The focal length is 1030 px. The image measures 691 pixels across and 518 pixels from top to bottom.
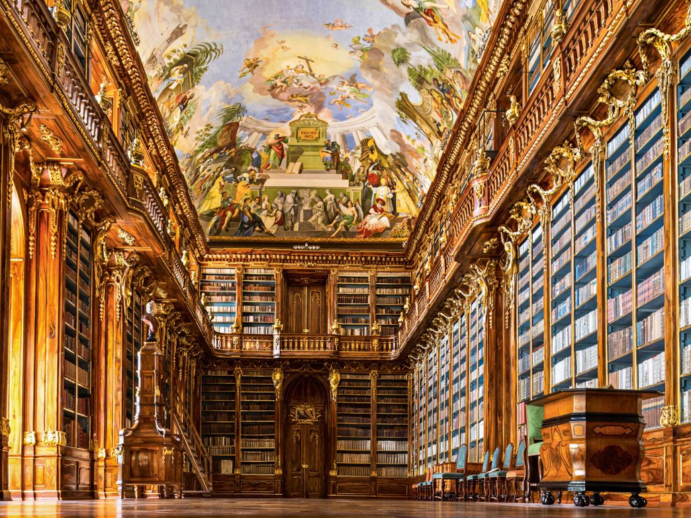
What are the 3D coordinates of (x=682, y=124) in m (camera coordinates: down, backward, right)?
(-1.20, -9.21, 2.99)

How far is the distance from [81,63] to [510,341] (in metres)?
7.95

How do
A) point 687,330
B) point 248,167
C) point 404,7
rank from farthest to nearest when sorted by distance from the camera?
1. point 248,167
2. point 404,7
3. point 687,330

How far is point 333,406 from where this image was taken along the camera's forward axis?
29665mm

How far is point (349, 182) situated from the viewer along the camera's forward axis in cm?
2979

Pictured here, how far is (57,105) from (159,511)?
19.3 feet

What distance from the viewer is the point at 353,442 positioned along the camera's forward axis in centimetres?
2975

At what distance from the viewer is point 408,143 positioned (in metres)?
26.8

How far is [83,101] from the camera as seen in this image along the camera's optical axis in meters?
13.0

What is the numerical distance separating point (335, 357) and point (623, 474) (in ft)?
67.1

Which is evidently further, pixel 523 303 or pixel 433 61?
pixel 433 61

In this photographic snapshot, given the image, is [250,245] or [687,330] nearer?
[687,330]

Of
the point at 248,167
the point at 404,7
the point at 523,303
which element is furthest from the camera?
the point at 248,167

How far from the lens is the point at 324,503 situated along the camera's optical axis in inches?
474

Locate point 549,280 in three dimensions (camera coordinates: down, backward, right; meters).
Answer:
(0.29, -14.06, 2.76)

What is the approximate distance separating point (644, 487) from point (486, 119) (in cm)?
1078

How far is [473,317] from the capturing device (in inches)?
802

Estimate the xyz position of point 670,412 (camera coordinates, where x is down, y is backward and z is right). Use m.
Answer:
(1.33, -9.06, 2.82)

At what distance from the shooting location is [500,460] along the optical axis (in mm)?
16077

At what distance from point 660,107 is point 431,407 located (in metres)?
17.0

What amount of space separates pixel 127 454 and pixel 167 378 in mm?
8936

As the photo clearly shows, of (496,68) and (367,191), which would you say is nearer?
(496,68)

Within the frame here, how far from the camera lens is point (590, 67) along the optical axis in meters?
10.5
